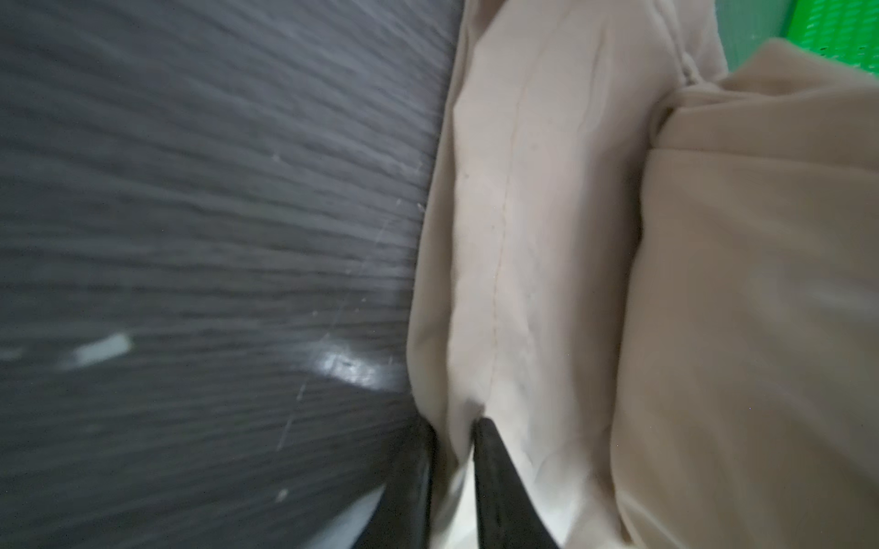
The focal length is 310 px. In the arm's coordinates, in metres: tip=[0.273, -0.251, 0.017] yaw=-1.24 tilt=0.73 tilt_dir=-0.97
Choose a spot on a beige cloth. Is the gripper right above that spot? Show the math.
Beige cloth: at (776, 284)
Spot straight below the gripper: (446, 441)
Gap right in the image: about 0.070 m
Gap up in the image: about 0.047 m
Image right, in the arm's axes = (cos(yaw), sin(yaw)) = (cos(-1.24), sin(-1.24)) = (0.325, -0.946)
Image up, in the arm's axes = (-sin(yaw), cos(yaw)) = (0.946, 0.325)
Move = gap right * image right + gap up * image up = 0.070 * (0.325, -0.946) + 0.047 * (0.946, 0.325) = (0.067, -0.051) m
New position = tip + move = (0.273, -0.251) + (0.067, -0.051) = (0.340, -0.302) m
Length of the move = sqrt(0.067^2 + (-0.051)^2) = 0.084 m
Lined up (within 0.02 m)? 0.084 >= 0.02, so no
